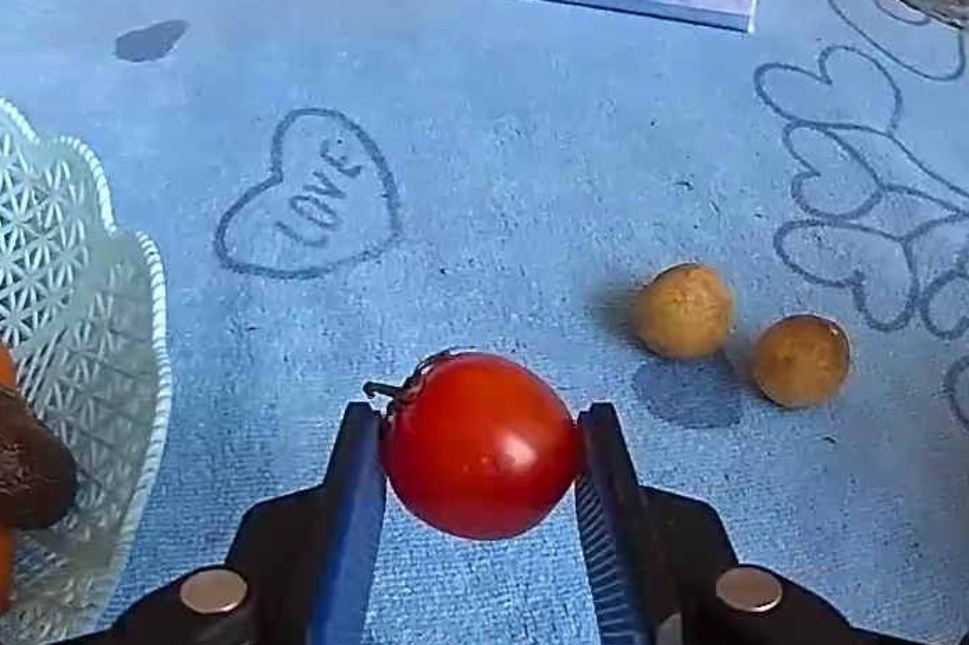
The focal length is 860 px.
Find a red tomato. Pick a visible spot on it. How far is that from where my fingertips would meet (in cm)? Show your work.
Where the fingertips would meet: at (472, 439), depth ~ 13.1 cm
Red tomato: at (478, 445), depth ~ 11.3 cm
Ahead = object depth - fingertip depth = 11.3 - 13.1 = -1.8 cm
Right of the fingertips ~ 0.1 cm
Down from the fingertips ~ -0.4 cm
Distance = sqrt(ahead**2 + right**2 + down**2) = sqrt((-1.8)**2 + 0.1**2 + (-0.4)**2) = 1.8 cm
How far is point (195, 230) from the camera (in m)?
0.257
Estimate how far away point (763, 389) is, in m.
0.217
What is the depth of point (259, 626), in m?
0.073
